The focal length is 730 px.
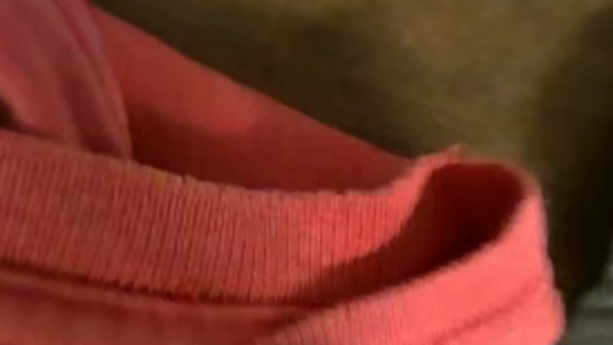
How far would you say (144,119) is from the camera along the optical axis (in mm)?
121

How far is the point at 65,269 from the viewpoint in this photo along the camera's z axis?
0.356 feet

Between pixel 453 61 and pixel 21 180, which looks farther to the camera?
pixel 453 61

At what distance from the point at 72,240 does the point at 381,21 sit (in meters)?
0.062

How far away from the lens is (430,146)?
0.417 ft

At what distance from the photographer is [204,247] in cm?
10.9

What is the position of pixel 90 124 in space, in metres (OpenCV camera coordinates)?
(-0.032, -0.007, 0.116)

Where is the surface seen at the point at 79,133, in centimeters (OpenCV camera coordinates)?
(-3.4, -0.6, 11.5)

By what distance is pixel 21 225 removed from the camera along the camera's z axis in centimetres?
10.7

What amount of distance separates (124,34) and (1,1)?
18mm

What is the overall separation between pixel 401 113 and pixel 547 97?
0.027 metres

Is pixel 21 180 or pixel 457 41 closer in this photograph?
pixel 21 180

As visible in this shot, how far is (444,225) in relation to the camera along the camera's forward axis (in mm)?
117

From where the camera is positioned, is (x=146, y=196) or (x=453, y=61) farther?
(x=453, y=61)

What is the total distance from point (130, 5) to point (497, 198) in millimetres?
67

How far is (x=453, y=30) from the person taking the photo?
0.128m

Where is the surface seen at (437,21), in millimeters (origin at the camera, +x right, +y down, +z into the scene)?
(23, -26, 128)

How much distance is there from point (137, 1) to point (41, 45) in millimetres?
18

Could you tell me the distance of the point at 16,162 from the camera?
0.351 feet

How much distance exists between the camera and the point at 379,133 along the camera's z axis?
12.6 cm
